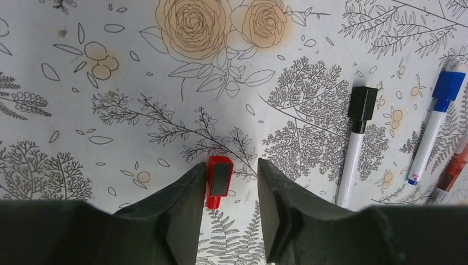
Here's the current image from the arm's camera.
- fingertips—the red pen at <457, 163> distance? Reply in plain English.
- Straight-line range from the fingertips to the red pen at <457, 163>: 245 millimeters.
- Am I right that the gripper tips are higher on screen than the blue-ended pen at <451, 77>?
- No.
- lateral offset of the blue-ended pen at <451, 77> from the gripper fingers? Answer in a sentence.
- Taken left-right from the claw, the blue-ended pen at <451, 77> is located 178 millimeters right.
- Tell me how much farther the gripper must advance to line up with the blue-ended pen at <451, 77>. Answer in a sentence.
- In the pointing direction, the distance still to close between the jaws and the blue-ended pen at <451, 77> is 78 millimeters.
